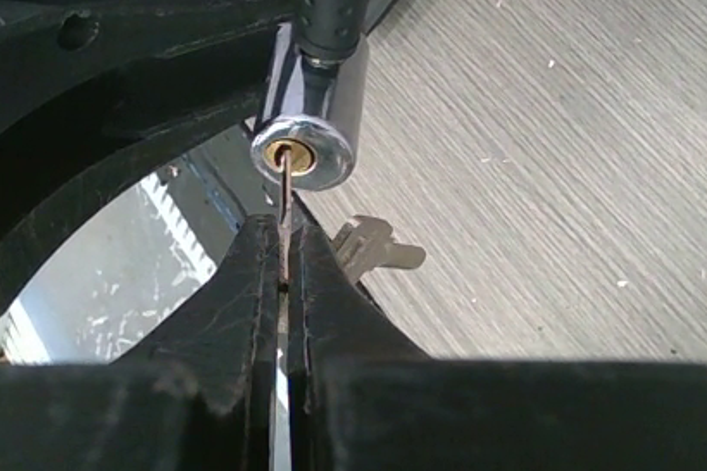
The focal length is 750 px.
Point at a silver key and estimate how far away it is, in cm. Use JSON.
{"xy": [366, 249], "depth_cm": 16.7}
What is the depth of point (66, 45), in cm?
15.6
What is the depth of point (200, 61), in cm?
20.5
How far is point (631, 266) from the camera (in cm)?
30.3
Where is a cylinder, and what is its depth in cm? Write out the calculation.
Pixel: (311, 114)
Opposite edges: (297, 189), (322, 62)
Size in pixels = sqrt((322 - 297)^2 + (189 - 62)^2) = 129 px
True size: about 3.0 cm
Distance = focal length * true size / size in pixels = 750 * 3.0 / 129 = 17.4 cm
